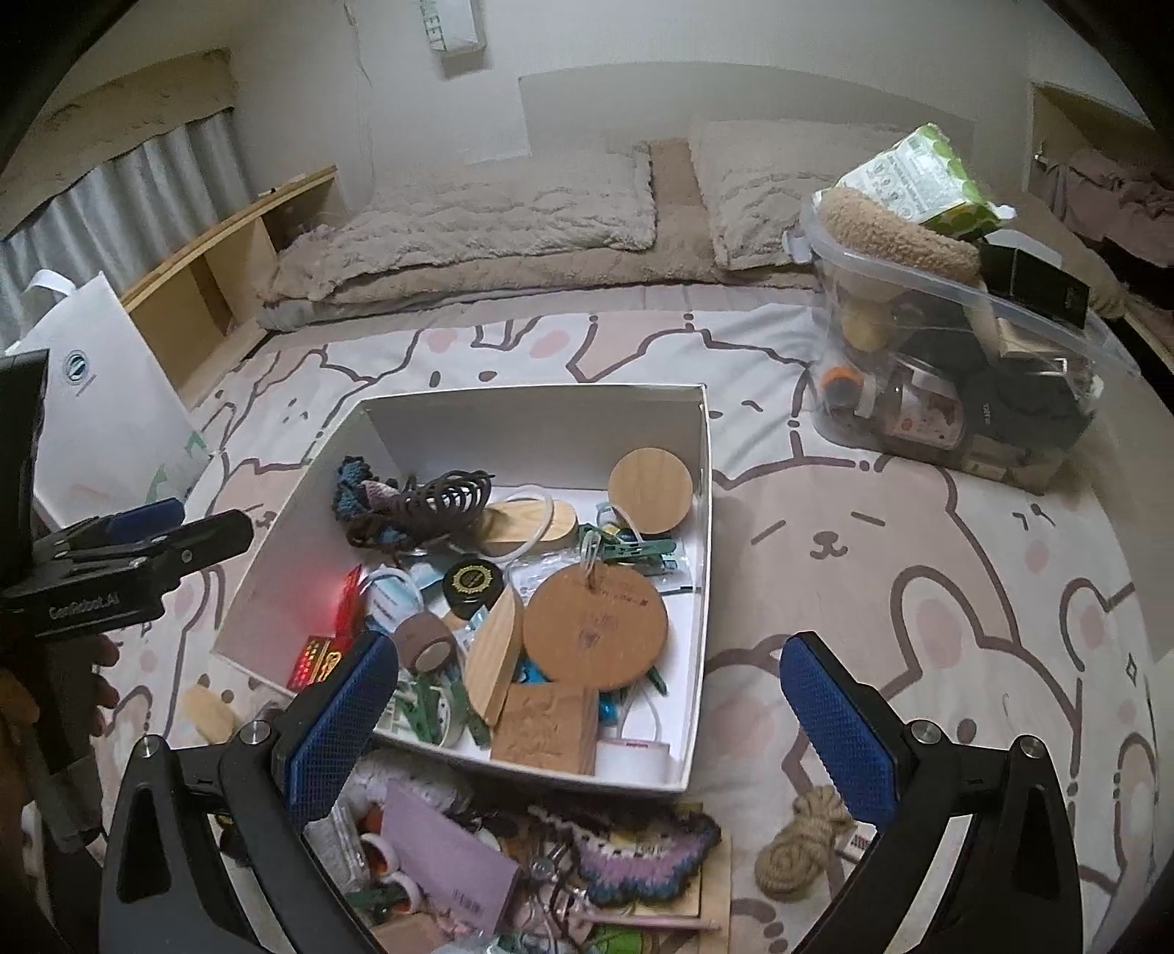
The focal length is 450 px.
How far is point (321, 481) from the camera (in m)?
0.332
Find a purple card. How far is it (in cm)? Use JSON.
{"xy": [448, 859], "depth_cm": 18.2}
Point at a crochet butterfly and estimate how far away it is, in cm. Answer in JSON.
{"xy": [646, 845], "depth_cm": 18.6}
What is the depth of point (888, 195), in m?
0.255
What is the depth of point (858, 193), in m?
0.255
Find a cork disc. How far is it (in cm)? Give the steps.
Position in the image: (595, 628)
Edges: (524, 613), (667, 637)
Apparent size = √((667 − 524)² + (637 − 613)²) = 145 px
Real size ≈ 9.8 cm
Depth = focal length × real size ÷ apparent size = 450 × 9.8 ÷ 145 = 30.4 cm
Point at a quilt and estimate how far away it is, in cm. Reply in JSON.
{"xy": [954, 551], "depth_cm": 30.6}
